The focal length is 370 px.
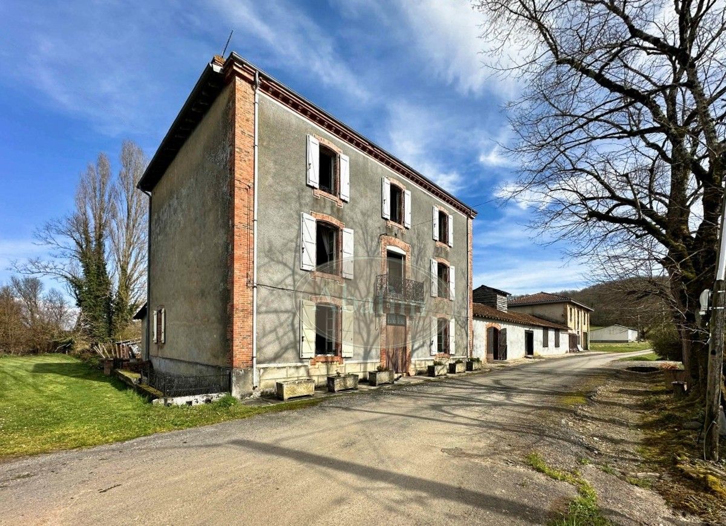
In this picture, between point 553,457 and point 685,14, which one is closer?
point 553,457

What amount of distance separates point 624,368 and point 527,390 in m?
12.6

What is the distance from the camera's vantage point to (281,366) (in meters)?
9.58

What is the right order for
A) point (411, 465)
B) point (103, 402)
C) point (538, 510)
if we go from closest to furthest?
point (538, 510) → point (411, 465) → point (103, 402)

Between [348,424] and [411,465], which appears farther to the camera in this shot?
[348,424]

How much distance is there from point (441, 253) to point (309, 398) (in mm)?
10147

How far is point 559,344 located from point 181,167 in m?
34.3

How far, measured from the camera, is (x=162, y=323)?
1381 centimetres

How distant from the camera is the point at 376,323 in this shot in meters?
12.9

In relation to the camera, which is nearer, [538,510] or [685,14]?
[538,510]

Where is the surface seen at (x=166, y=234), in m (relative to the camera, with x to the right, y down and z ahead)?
(-7.57, -1.08, 14.19)

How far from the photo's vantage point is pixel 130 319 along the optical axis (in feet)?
76.8

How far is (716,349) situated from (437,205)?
41.6 feet

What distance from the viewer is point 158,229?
597 inches

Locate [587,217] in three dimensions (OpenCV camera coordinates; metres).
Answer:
(5.05, -1.03, 8.28)

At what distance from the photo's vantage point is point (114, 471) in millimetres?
4328

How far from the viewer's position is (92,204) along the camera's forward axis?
966 inches

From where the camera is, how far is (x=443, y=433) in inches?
235

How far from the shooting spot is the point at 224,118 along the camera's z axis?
32.5 ft

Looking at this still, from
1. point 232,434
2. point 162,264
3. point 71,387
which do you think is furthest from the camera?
point 162,264

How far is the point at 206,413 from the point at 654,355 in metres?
36.3

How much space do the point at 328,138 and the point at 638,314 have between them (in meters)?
10.0

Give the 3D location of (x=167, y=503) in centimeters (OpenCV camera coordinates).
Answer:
(-184, 227, 348)
